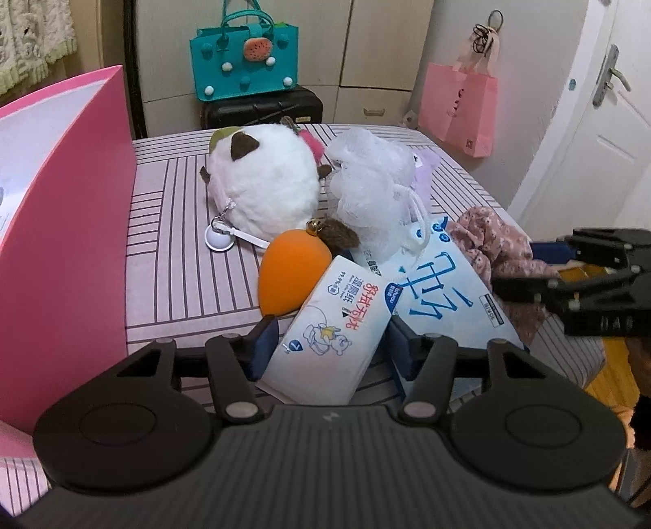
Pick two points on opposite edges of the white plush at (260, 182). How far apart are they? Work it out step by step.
Real size: about 6.8 cm
Edge pixels: (214, 199), (315, 162)
Size in the image = sqrt((315 - 214)^2 + (199 - 162)^2) = 108 px
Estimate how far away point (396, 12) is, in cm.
81.0
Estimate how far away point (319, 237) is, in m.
0.169
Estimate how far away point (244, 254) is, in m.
0.196
